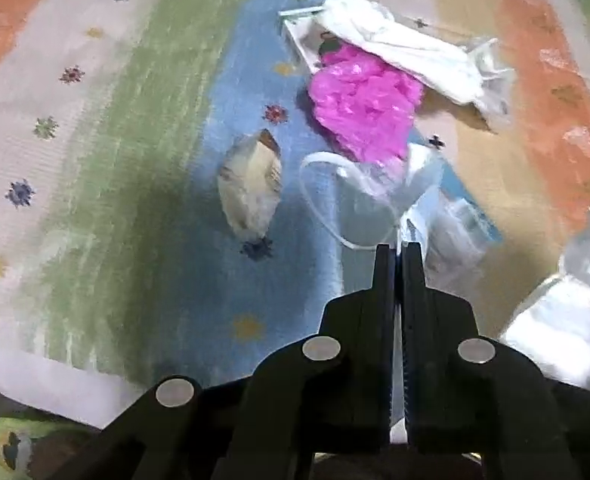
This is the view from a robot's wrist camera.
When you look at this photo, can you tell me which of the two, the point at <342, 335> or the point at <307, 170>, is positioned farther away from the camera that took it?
The point at <307, 170>

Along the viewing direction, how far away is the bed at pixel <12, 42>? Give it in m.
0.365 meters

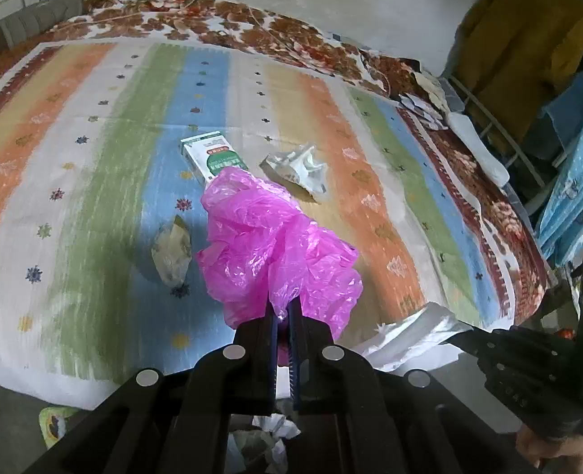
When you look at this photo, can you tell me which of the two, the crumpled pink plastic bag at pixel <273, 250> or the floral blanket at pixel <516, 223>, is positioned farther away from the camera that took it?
The floral blanket

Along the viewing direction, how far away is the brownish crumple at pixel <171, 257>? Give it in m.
0.273 meters

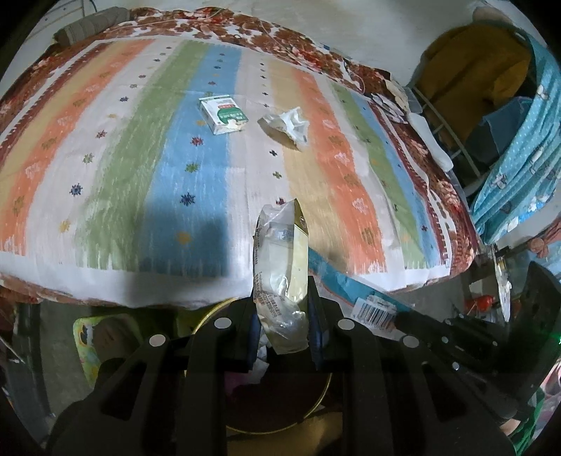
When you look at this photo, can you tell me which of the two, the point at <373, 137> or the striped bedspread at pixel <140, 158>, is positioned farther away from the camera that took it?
The point at <373, 137>

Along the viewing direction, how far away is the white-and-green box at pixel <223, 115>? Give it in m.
0.352 meters

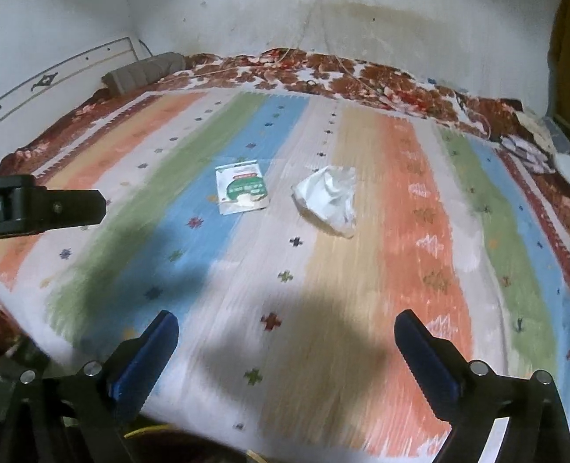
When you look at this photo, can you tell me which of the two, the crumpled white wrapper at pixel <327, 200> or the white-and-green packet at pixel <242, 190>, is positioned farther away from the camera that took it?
The white-and-green packet

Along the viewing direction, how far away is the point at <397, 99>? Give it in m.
0.815 meters

